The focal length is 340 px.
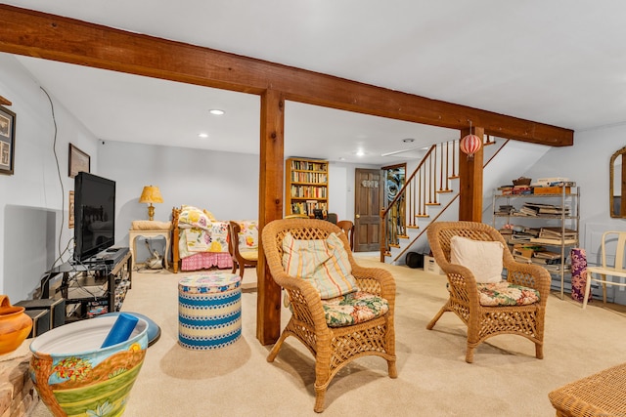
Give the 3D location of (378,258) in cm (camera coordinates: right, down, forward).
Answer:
(134, 103, 693)

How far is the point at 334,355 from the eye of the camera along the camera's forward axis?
1.85 metres

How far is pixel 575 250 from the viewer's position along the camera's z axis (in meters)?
3.90

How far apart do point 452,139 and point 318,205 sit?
304cm

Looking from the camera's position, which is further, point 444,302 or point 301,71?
point 444,302

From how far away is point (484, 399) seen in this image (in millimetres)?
1838

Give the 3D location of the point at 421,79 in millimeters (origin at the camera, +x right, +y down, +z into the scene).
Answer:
(904, -1080, 2811)

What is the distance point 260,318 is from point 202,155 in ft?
14.7

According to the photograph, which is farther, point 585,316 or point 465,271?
point 585,316

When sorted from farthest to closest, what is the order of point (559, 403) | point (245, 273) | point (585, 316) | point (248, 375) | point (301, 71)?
point (245, 273), point (585, 316), point (301, 71), point (248, 375), point (559, 403)

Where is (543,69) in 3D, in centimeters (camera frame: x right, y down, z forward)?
(175, -106, 255)

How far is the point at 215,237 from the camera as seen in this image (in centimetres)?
532

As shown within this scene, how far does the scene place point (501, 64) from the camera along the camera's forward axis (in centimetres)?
249

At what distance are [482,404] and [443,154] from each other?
463cm

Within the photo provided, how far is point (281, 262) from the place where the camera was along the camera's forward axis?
90.5 inches

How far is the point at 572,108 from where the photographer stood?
3.50m

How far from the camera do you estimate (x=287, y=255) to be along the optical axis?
7.52 feet

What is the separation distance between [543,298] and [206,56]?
293 centimetres

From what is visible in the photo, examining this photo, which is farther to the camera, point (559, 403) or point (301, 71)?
point (301, 71)

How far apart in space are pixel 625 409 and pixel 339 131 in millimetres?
4082

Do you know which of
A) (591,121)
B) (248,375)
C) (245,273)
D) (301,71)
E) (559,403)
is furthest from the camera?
(245,273)

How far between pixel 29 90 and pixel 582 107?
17.1 ft

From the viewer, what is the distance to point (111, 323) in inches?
56.6
